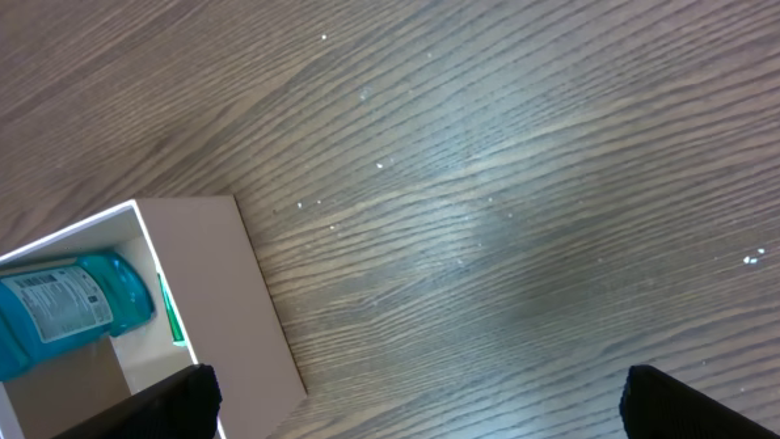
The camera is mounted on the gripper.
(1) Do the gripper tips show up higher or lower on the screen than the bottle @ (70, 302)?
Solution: lower
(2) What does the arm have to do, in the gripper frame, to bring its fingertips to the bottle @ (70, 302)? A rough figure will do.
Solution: 27 cm to the left, 11 cm down and 20 cm forward
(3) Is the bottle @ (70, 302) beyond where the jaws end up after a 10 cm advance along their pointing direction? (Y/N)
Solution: Y
